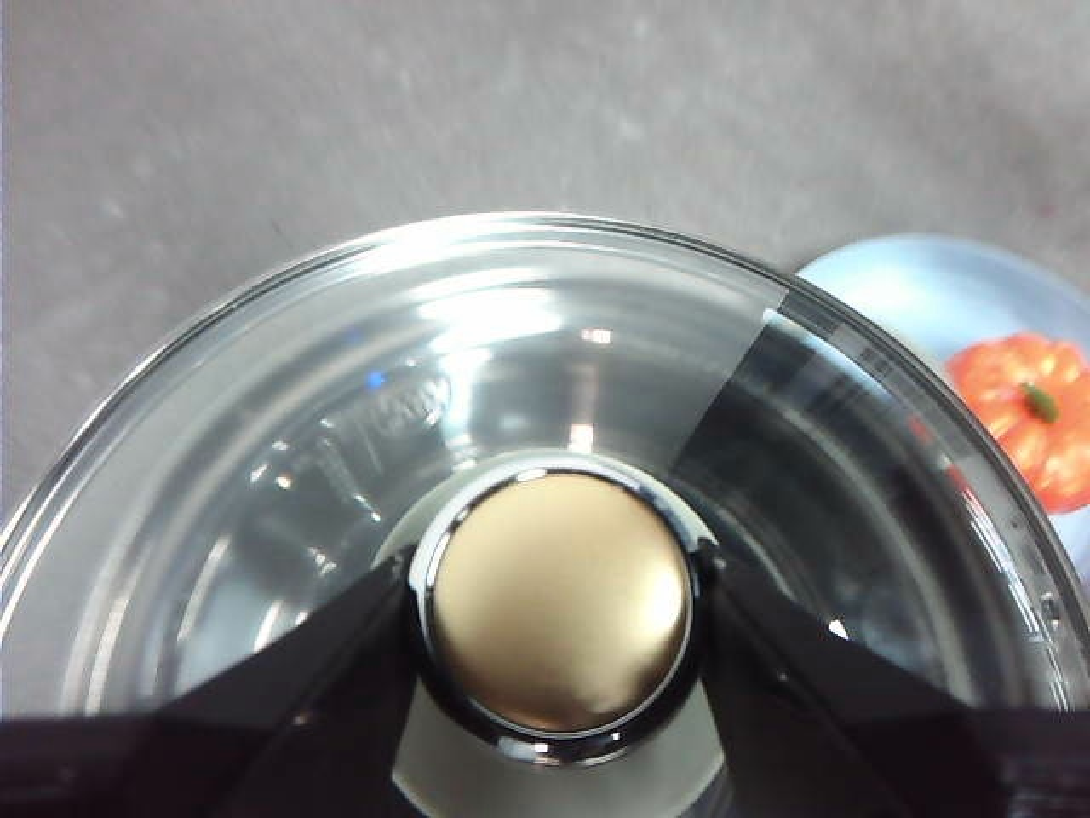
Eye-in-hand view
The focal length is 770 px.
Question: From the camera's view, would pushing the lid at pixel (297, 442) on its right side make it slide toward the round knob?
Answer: no

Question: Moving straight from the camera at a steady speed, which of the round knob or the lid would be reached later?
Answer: the lid

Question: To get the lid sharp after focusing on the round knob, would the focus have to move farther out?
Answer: yes

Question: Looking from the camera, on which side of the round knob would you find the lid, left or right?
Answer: left

